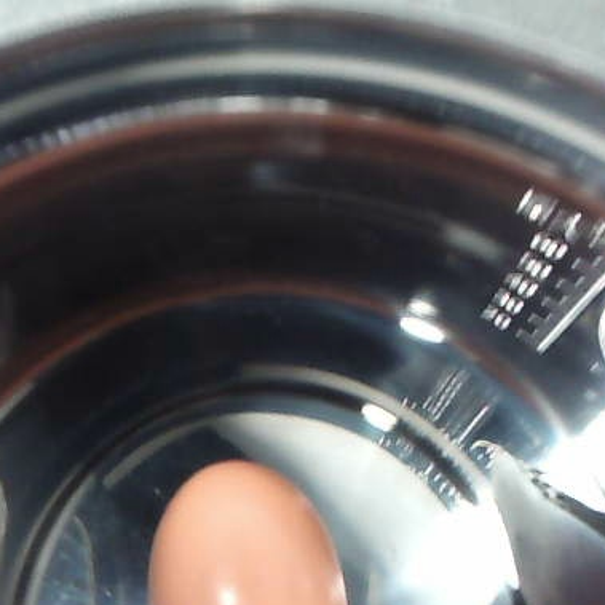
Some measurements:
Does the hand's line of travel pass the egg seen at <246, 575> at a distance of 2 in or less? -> Yes
